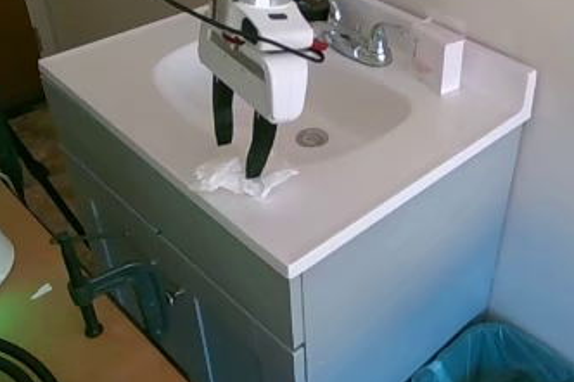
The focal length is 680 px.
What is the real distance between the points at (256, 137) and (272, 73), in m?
0.101
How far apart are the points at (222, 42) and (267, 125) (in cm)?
11.9
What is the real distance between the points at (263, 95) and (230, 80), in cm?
7.8
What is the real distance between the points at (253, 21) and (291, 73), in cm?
6.6
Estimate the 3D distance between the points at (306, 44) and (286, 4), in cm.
5.5
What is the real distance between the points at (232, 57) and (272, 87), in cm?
10.0
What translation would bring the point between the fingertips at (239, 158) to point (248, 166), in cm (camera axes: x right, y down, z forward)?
1.9, 0.9, -4.2
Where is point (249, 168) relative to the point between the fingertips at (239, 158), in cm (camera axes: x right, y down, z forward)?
2.2, 1.1, -4.4
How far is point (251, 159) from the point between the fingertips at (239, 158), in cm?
5.7
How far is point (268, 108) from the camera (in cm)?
73.0
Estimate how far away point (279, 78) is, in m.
0.714
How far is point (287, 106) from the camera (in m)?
0.732
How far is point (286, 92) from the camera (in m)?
0.724
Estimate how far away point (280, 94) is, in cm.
72.1
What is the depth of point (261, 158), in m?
0.804
